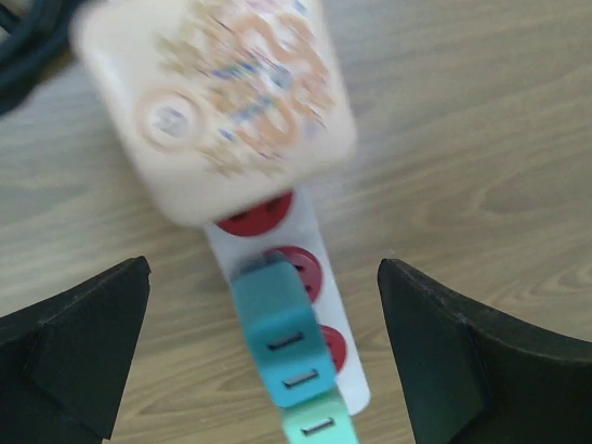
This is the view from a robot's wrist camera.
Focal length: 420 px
Q1. What's the z-distance of the spot at (209, 180) from the camera (cm)?
A1. 10.6 cm.

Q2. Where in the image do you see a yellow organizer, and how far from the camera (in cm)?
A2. This photo doesn't show any yellow organizer.

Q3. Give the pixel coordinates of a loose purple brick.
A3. I don't see the loose purple brick anywhere in the frame.

Q4. Give the pixel coordinates of a socket.
A4. (347, 362)

